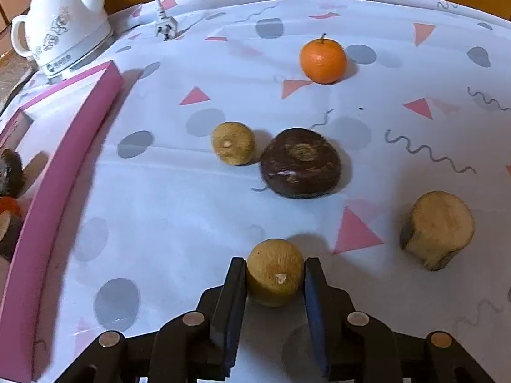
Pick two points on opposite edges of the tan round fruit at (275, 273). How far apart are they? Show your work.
Actual span ≈ 3.0 cm
Opposite edges: (275, 238), (275, 307)
Apparent span = 307 - 238 = 69 px
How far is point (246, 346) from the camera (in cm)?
11.0
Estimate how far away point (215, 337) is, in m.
0.07
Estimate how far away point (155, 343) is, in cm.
6.5
